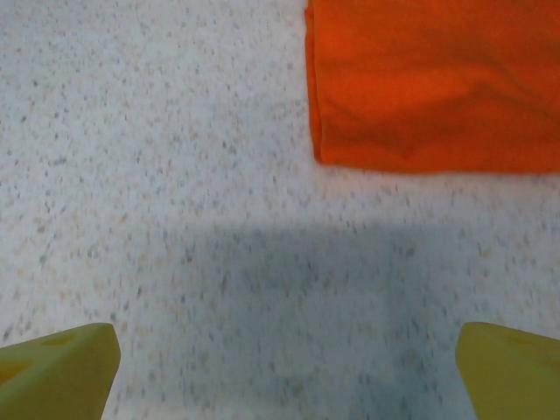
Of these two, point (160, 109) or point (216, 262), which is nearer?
point (216, 262)

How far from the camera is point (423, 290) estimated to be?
0.539 ft

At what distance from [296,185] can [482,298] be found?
109 mm

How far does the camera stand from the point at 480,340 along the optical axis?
8.3 centimetres

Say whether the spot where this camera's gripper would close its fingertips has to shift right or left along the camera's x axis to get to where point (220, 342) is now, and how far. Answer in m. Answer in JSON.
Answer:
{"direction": "left", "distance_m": 0.029}

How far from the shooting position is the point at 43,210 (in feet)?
0.61

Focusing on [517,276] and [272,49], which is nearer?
[517,276]

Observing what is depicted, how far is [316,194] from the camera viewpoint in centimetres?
18.9

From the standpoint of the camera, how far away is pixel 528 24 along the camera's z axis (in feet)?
0.77

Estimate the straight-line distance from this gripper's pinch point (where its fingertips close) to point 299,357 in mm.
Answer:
65

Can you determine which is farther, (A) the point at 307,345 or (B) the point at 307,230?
(B) the point at 307,230

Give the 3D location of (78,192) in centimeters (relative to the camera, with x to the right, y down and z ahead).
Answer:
(-11.4, -1.2, 19.0)

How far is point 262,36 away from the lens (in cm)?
25.3

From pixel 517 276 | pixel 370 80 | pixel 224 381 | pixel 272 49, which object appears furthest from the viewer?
pixel 272 49

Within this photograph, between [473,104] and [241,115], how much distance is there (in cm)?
13.9

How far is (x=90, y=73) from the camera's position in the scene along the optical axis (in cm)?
23.5

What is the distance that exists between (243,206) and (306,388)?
3.69 inches

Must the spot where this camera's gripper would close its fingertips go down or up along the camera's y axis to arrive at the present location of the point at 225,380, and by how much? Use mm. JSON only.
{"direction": "down", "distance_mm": 37}

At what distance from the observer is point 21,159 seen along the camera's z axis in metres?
0.20

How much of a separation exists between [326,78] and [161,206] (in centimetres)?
12.6

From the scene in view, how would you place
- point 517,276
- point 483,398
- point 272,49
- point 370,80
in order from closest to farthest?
1. point 483,398
2. point 517,276
3. point 370,80
4. point 272,49

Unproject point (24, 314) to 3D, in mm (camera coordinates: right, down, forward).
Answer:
(-121, 48, 160)

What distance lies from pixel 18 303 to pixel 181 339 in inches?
3.23

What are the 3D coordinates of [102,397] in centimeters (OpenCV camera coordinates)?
(-4.6, 4.8, 8.8)

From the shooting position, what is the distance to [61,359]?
0.237 feet

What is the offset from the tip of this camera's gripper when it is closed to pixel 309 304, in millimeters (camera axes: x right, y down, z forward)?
(12, 8, 68)

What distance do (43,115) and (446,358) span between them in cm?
26.8
